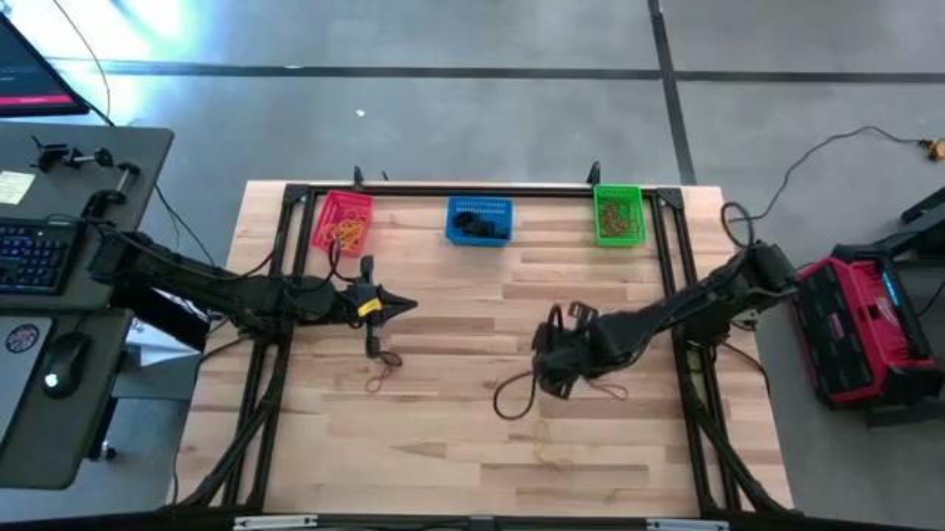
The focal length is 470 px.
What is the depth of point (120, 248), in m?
0.74
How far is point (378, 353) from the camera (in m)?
0.80
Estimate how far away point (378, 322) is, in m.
0.83
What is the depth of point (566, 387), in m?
0.86
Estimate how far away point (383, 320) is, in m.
0.83
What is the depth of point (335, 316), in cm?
80.8
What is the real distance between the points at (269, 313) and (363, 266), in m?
0.17
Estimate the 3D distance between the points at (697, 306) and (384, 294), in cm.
50.6
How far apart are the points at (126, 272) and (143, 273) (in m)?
0.03
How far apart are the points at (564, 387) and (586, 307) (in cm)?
15.3
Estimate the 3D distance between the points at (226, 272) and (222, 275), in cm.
0.8
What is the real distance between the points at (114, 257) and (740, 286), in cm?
93.7
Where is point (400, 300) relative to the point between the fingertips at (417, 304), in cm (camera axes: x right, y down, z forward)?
-2.8, -1.0, -1.8
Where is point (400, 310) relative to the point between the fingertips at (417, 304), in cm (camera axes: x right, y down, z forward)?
-2.7, 0.9, -2.3
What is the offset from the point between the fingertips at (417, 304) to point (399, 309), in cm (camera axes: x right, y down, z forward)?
-2.9, 0.6, -2.4
